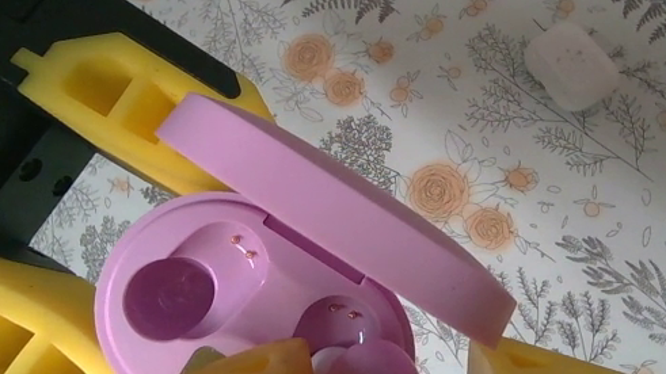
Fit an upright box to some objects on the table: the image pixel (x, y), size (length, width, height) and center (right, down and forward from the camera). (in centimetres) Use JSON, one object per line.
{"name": "white square object", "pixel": [573, 69], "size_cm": [5.7, 4.3, 2.2], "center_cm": [15.7, -7.6, 33.6]}

